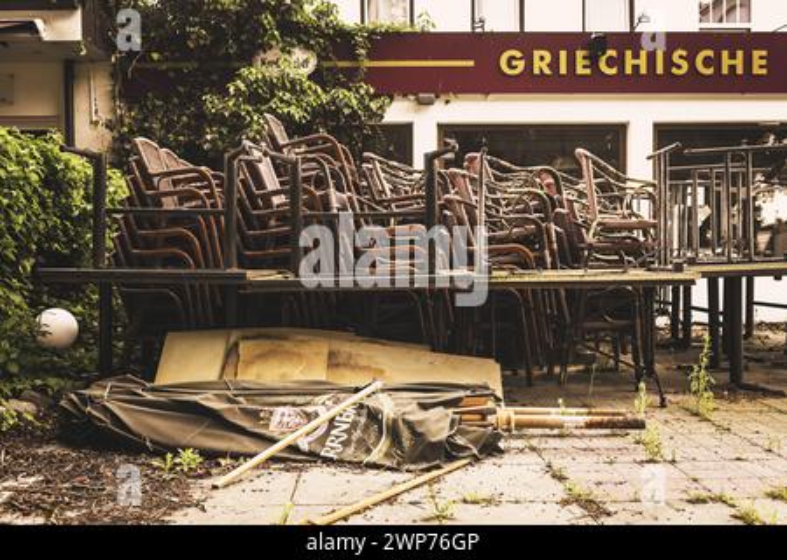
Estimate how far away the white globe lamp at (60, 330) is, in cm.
597.3
